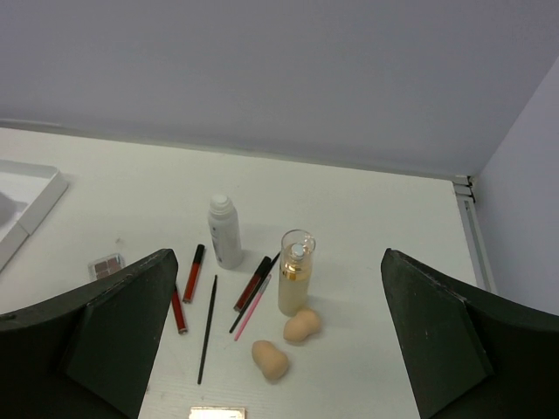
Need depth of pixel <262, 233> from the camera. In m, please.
Approximately 0.616 metres
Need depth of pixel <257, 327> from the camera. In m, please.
Approximately 0.506 metres
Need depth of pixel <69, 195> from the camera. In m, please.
Approximately 0.663 metres
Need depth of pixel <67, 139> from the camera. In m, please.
Approximately 0.772 metres
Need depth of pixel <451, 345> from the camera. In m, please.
Approximately 0.087 metres
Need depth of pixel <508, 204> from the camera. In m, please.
Approximately 0.608 metres
